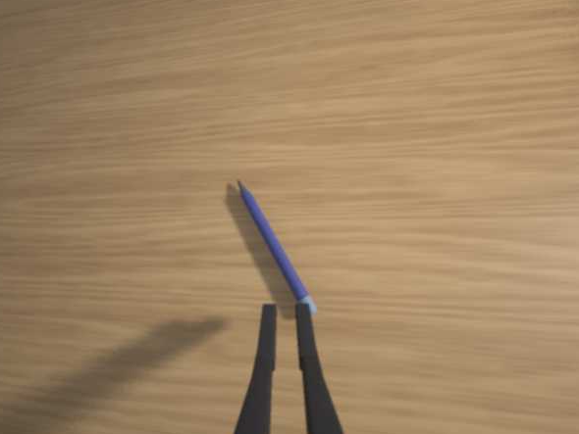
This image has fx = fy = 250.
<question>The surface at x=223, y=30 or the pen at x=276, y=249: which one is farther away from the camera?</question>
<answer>The surface at x=223, y=30.</answer>
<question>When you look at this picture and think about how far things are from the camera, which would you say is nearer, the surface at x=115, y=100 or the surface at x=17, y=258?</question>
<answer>The surface at x=17, y=258.</answer>
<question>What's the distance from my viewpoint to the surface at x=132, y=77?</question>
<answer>About 26.6 cm.</answer>
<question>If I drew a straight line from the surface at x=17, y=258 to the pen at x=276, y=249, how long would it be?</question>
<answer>About 22.2 cm.</answer>
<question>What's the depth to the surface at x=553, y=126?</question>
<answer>About 17.1 cm.</answer>
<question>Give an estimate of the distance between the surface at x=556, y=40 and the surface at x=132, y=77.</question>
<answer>About 39.0 cm.</answer>
